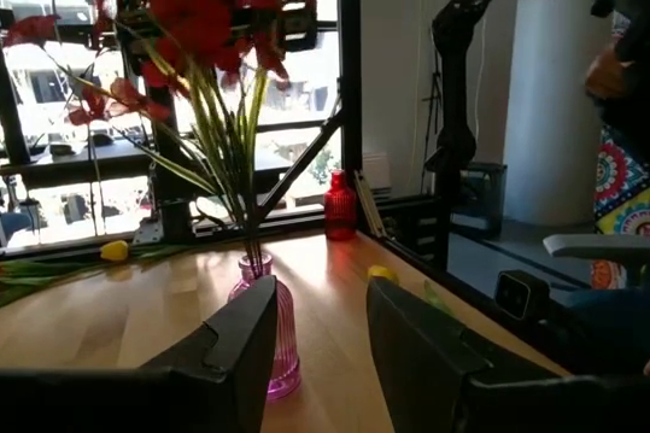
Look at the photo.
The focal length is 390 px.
Q: How far is the pink ribbed vase from me, looking through this camera?
A) 8.2 in
B) 14.2 in
A: B
Q: Homework: in the wrist camera image, how far above or below the gripper axis is the pink ribbed vase?
A) down 8.0 in
B) up 8.0 in
A: A
Q: From the wrist camera, does the pink ribbed vase show up left or right of the gripper?
A) left
B) right
A: A
